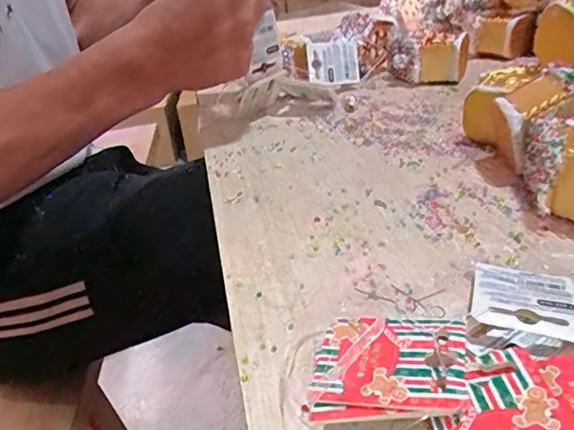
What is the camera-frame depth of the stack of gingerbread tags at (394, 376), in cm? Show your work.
Edge pixels: (311, 377), (466, 369)
Real size across the line of sight ≈ 6.2 cm
Size in pixels = sqrt((466 - 311)^2 + (377 - 369)^2) = 155 px
Focal length ≈ 500 px
Depth = focal length * real size / size in pixels = 500 * 6.2 / 155 = 20.0 cm
